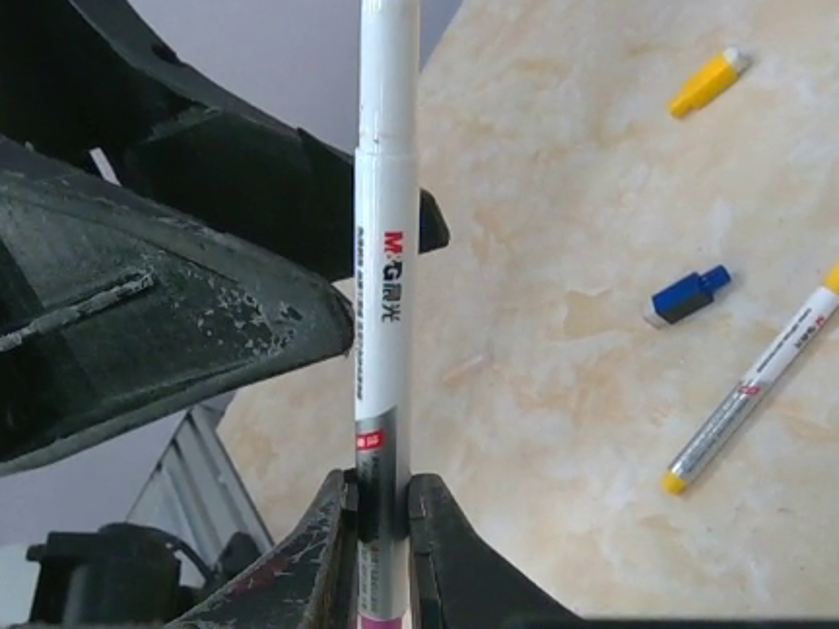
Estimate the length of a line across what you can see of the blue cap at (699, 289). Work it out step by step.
Physical size ≈ 3.9 cm
Edges: (648, 318), (728, 273)
Size in the image = √((728 - 648)² + (318 - 273)²) = 92 px
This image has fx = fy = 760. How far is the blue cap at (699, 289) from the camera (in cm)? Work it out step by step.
Depth = focal length × physical size / size in the image = 760 × 3.9 / 92 = 32.2 cm
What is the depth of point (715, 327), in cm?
33.2
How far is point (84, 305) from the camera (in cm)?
13.6
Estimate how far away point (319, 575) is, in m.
0.095
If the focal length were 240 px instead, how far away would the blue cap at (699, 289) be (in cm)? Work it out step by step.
Depth = focal length × physical size / size in the image = 240 × 3.9 / 92 = 10.2 cm
